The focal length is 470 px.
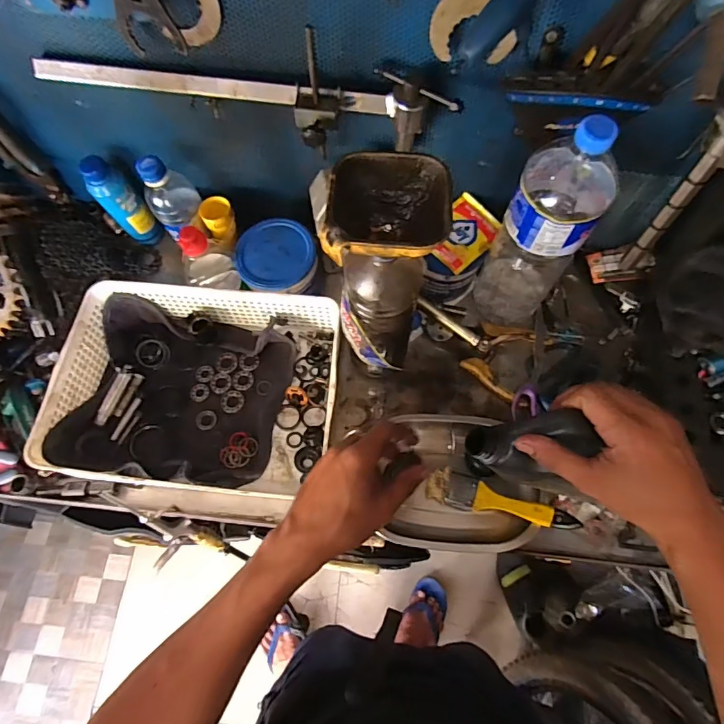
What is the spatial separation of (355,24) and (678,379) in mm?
522

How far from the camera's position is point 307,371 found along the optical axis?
0.626 metres

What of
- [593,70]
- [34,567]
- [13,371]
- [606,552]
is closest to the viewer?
[593,70]

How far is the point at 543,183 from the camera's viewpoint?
0.435 metres

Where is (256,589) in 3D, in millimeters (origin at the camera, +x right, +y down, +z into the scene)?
(-81, 175, 362)

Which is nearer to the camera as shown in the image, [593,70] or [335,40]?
[593,70]

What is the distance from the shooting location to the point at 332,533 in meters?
0.379

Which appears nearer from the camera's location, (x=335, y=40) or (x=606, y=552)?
(x=335, y=40)

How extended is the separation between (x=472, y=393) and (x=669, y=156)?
34.4 cm

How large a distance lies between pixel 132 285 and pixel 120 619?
1090 millimetres

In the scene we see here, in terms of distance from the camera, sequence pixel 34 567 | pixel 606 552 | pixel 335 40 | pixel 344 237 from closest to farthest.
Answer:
pixel 344 237 < pixel 335 40 < pixel 606 552 < pixel 34 567

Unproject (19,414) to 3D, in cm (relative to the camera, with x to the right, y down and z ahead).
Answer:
(-42.9, 6.6, 58.8)

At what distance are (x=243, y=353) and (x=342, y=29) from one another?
1.269ft

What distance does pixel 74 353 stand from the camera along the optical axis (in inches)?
22.49

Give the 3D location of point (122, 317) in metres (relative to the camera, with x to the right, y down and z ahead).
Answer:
(-0.323, -0.060, 0.632)

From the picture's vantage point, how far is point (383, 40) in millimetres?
438

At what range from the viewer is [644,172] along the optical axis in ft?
1.814

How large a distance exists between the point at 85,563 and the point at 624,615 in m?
1.395

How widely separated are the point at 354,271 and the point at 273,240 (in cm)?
21.3

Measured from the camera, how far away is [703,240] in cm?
52.9

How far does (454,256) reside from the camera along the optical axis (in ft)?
1.920

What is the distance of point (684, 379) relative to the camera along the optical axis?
0.562 m

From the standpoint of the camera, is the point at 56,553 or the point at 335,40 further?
the point at 56,553
